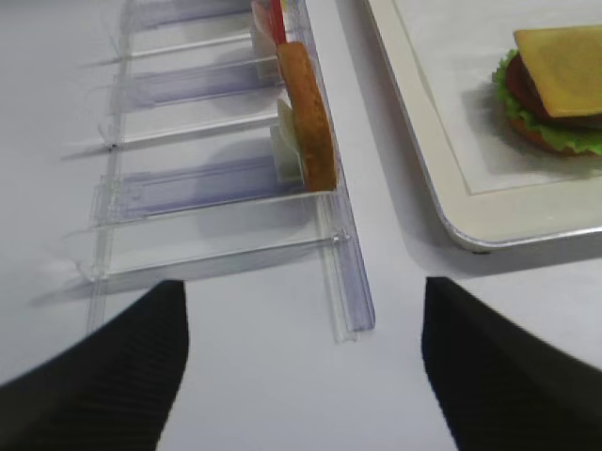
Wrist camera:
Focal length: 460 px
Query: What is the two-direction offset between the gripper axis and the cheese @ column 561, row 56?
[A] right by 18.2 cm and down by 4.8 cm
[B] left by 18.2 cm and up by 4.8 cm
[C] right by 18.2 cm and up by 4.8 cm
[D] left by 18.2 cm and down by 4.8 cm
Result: [C] right by 18.2 cm and up by 4.8 cm
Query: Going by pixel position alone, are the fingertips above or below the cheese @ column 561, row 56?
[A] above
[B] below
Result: [B] below
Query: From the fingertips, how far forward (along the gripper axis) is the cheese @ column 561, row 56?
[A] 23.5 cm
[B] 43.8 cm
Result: [A] 23.5 cm
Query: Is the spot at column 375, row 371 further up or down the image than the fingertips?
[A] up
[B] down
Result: [B] down
